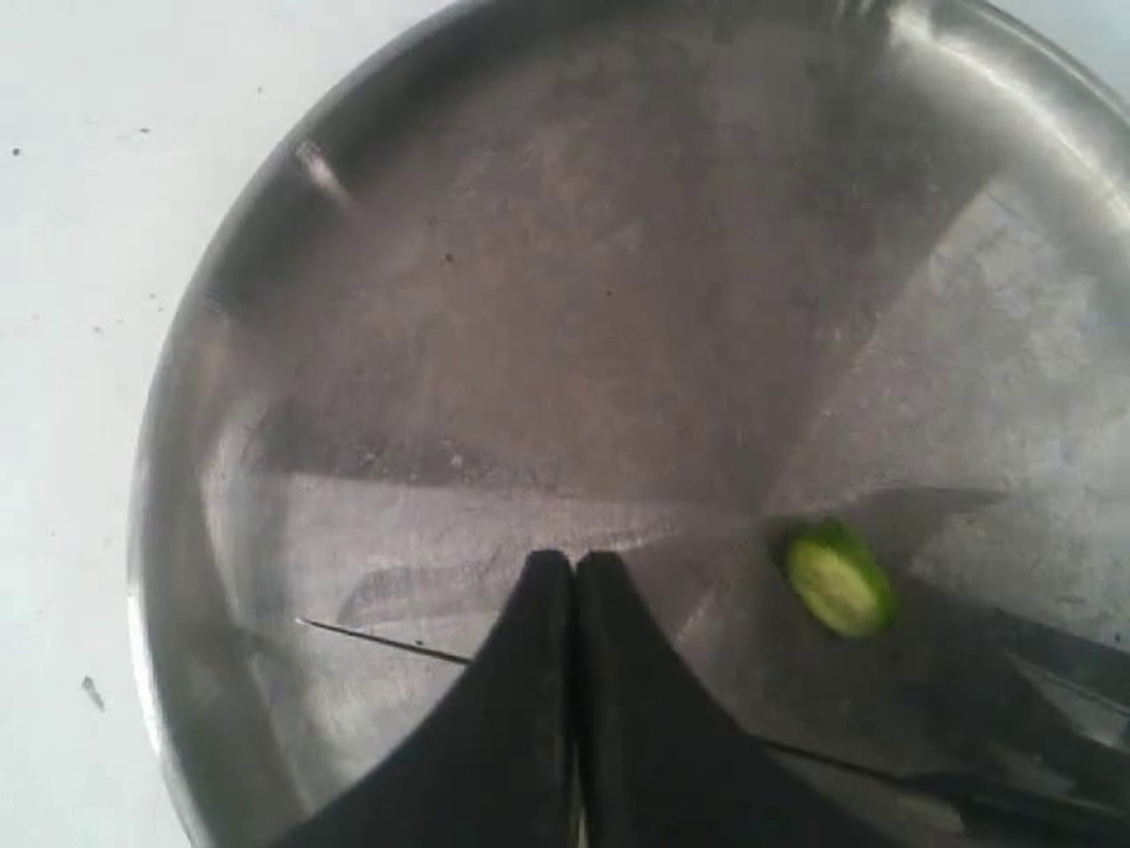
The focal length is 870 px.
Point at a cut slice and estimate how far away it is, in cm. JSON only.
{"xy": [839, 578], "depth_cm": 18.8}
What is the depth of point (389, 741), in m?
0.183
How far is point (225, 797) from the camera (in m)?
0.176
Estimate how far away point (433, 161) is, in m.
0.198
